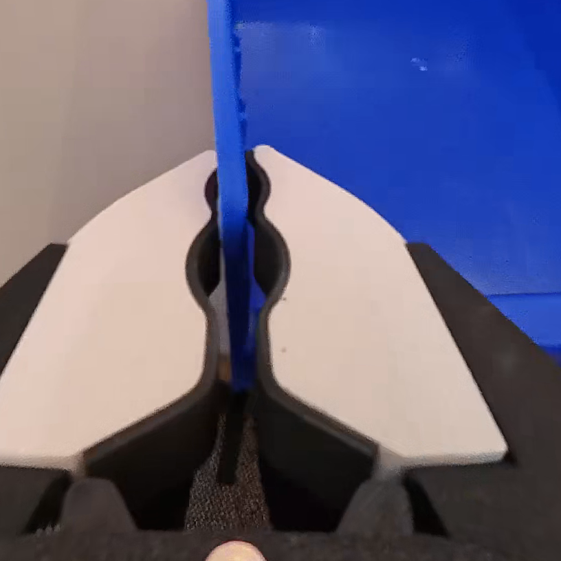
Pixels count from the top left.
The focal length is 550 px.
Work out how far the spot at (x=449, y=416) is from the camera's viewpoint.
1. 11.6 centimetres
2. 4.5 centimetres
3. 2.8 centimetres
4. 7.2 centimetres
4
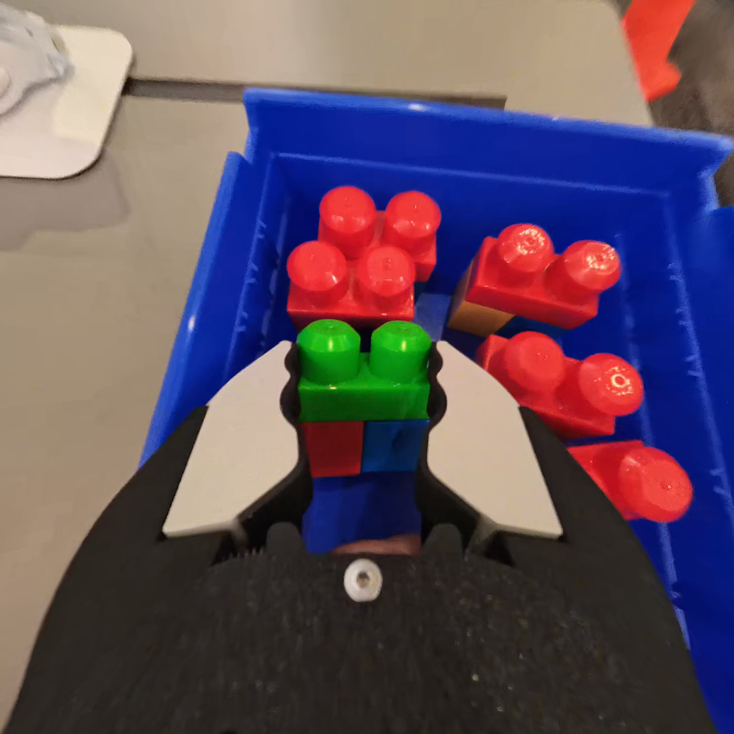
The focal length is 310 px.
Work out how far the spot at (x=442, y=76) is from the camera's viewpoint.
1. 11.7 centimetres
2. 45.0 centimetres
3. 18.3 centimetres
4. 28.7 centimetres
4
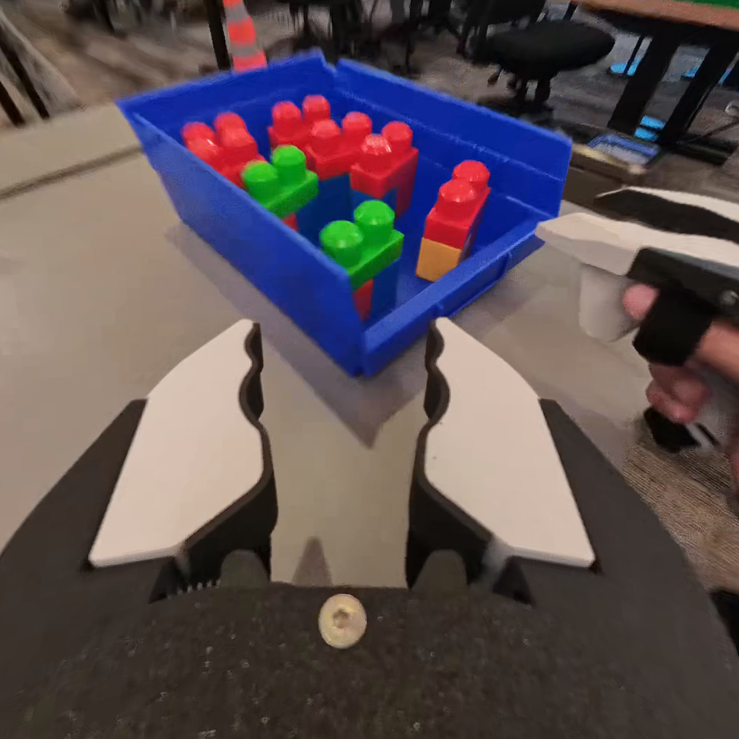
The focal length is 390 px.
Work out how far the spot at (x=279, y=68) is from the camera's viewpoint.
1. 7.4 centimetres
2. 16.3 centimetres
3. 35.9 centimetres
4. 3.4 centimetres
3
